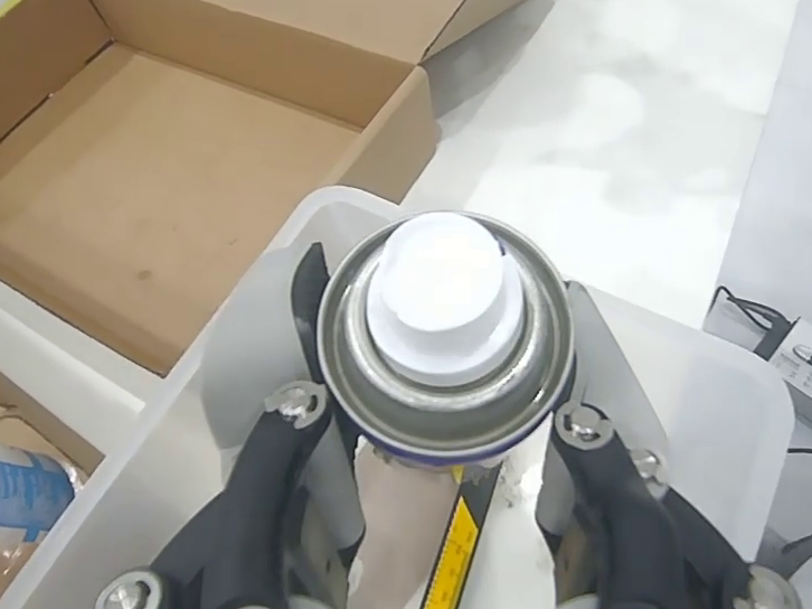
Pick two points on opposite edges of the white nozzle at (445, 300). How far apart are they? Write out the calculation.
Real size ≈ 3.1 cm
Opposite edges: (445, 213), (445, 386)
Apparent size = 386 - 213 = 173 px
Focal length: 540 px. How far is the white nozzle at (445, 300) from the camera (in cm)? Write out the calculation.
Distance = focal length · real size / apparent size = 540 · 3.1 / 173 = 9.7 cm
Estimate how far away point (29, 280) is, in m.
0.33
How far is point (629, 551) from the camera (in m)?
0.07
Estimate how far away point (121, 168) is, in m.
0.37
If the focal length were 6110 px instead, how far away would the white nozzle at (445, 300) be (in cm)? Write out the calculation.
Distance = focal length · real size / apparent size = 6110 · 3.1 / 173 = 109.5 cm
